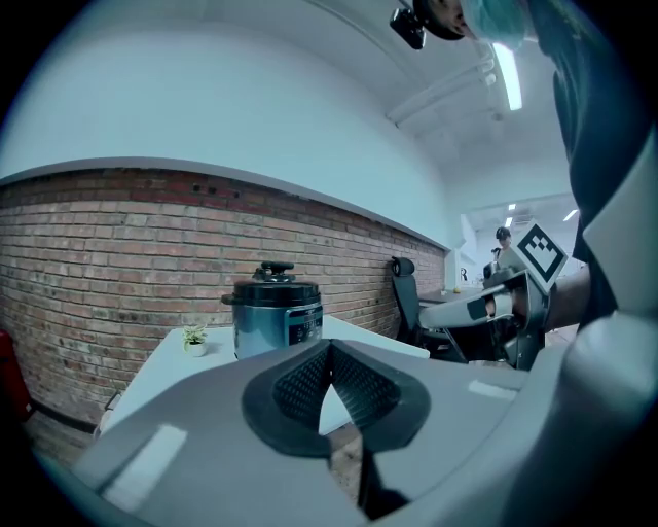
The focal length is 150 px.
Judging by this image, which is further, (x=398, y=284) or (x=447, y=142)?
(x=447, y=142)

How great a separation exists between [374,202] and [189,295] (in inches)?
46.43

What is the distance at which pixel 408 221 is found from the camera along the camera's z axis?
4.244 ft

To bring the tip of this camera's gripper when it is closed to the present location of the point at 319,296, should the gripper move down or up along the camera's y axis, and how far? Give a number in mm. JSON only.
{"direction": "down", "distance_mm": 35}

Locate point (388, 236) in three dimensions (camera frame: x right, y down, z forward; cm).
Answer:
(53.5, -24.4, 131.6)

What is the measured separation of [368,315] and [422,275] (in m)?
1.058

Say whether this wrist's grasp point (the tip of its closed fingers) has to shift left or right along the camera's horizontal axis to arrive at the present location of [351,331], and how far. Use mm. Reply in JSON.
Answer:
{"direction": "right", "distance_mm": 94}

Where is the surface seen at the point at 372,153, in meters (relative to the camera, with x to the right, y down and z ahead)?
(0.356, -0.874, 1.059)

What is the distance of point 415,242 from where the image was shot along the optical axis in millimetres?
1654

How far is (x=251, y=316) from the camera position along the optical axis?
1.021 ft

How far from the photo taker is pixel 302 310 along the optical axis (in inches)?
13.23

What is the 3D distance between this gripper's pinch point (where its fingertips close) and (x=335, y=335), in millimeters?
555

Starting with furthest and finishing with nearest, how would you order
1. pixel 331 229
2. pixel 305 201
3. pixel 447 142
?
pixel 447 142
pixel 331 229
pixel 305 201

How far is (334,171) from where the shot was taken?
824 millimetres

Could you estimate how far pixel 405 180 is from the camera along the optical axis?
1.342m

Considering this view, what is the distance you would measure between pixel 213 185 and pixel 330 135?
0.751 metres

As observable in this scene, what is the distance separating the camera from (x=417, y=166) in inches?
63.15

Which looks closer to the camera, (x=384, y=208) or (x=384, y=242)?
(x=384, y=208)

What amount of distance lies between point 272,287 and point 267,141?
2.347 feet

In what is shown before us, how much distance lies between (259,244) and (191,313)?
440mm

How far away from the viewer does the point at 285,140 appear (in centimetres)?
65.3

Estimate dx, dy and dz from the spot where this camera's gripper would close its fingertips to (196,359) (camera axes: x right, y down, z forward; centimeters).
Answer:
(-37.7, 21.8, 20.8)

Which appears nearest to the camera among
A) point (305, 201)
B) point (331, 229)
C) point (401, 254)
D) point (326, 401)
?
point (326, 401)

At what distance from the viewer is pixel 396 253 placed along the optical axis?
1.377 metres

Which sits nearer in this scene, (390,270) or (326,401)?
(326,401)

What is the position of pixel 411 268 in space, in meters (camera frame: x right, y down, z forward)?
(0.748, 0.040, 1.286)

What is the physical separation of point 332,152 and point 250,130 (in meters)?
0.480
